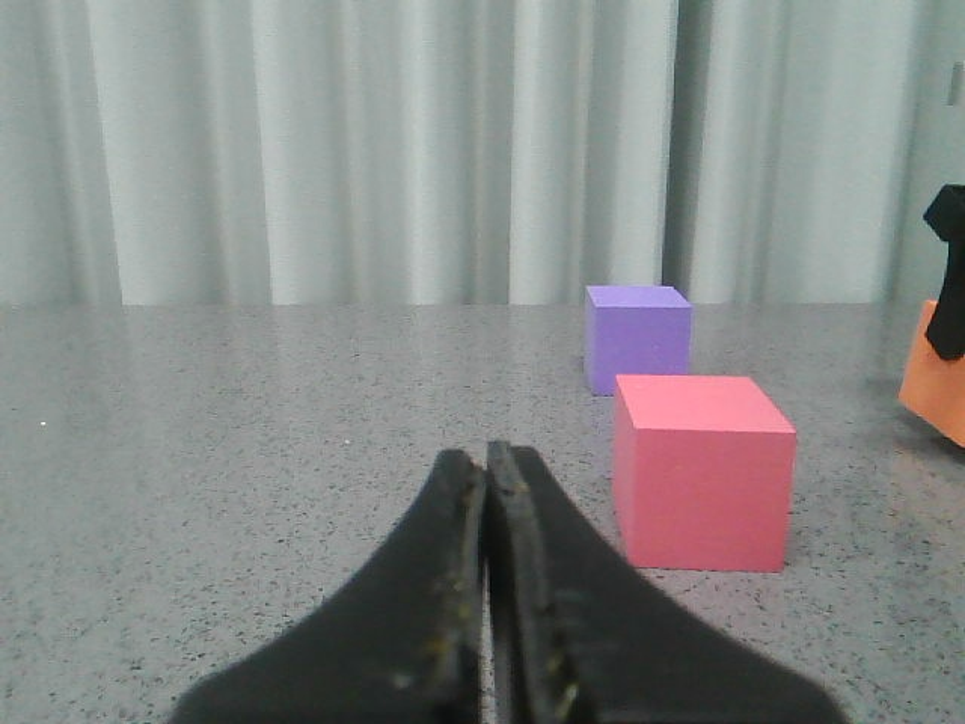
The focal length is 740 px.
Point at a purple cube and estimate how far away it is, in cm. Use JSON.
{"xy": [638, 325], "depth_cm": 46.7}
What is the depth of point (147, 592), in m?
0.285
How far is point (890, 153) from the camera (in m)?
0.674
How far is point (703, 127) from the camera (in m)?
0.684
